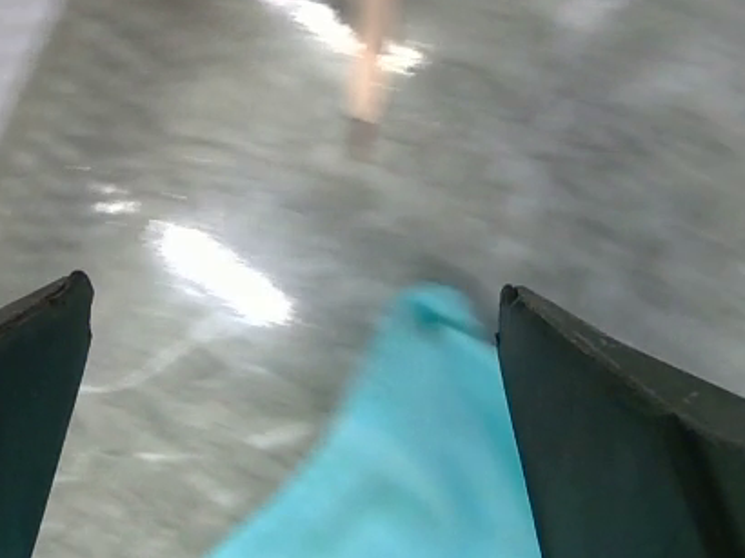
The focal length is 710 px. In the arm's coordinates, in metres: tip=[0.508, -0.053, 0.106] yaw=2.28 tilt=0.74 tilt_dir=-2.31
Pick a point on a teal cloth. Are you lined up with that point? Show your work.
Teal cloth: at (398, 540)
Going straight down, the gripper lands at: (337, 227)
Error right in the picture ≈ 0.023 m
Error up in the picture ≈ -0.115 m
Picture right, in the arm's axes = (cos(yaw), sin(yaw)) = (cos(2.28), sin(2.28)) = (-0.651, 0.759)
Picture up, in the arm's axes = (-sin(yaw), cos(yaw)) = (-0.759, -0.651)
Move = error right * picture right + error up * picture up = 0.023 * (-0.651, 0.759) + (-0.115) * (-0.759, -0.651) = (0.072, 0.092) m
Target = tip + move = (0.508, -0.053) + (0.072, 0.092) = (0.580, 0.039) m
Distance to move = sqrt(0.072^2 + 0.092^2) = 0.117 m
Lined up (within 0.02 m)? 0.117 >= 0.02, so no
